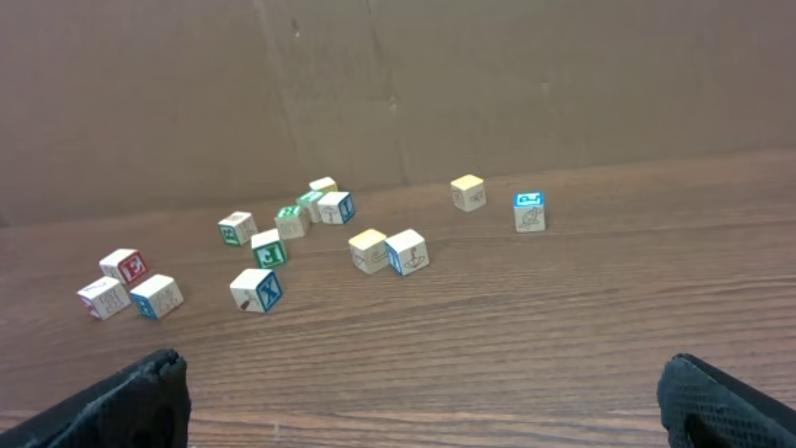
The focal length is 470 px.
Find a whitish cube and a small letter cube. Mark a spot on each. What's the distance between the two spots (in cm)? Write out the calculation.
Whitish cube: pixel (105, 297), depth ≈ 47.7 cm
Small letter cube: pixel (367, 246), depth ≈ 46.4 cm
Difference in the image plane ≈ 27.5 cm
Depth difference = 47.7 − 46.4 = 1.3 cm
Total distance = √(difference in the image plane² + depth difference²) = √(27.5² + 1.3²) = 27.5 cm
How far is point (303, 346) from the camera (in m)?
0.390
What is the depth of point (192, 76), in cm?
64.4
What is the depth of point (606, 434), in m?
0.273
